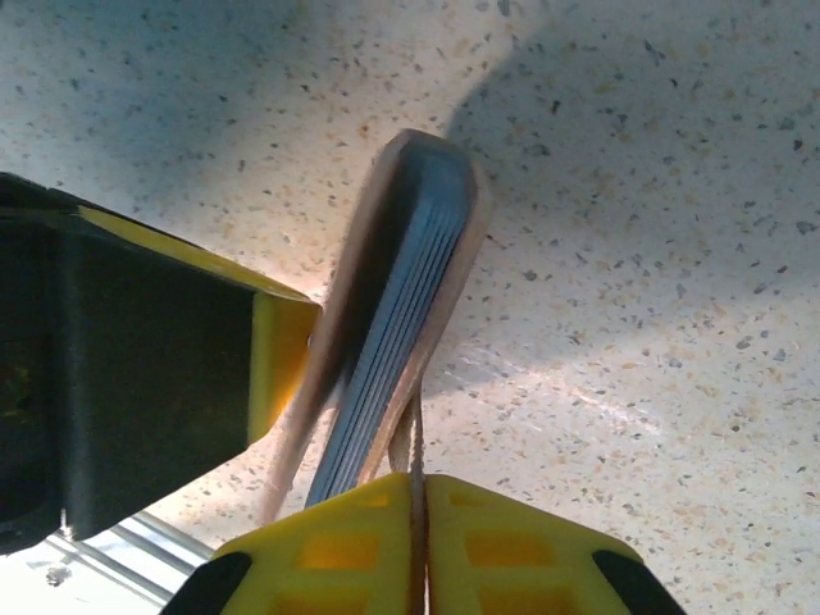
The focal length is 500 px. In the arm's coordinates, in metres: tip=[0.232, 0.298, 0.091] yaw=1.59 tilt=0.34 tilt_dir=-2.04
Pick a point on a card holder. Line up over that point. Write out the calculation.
Card holder: at (423, 256)
Where the gripper would land: (490, 347)
Error right in the image: about -0.016 m
Error up in the image: about 0.034 m
Image right, in the arm's axes = (cos(yaw), sin(yaw)) = (cos(1.59), sin(1.59)) = (-0.019, 1.000)
Image up, in the arm's axes = (-sin(yaw), cos(yaw)) = (-1.000, -0.019)
Move = error right * image right + error up * image up = -0.016 * (-0.019, 1.000) + 0.034 * (-1.000, -0.019) = (-0.034, -0.017) m
Goal = tip + move = (0.232, 0.298) + (-0.034, -0.017) = (0.198, 0.281) m
Length of the move = sqrt((-0.034)^2 + (-0.017)^2) = 0.038 m
Lined up before moving (within 0.02 m)? 0.038 >= 0.02, so no
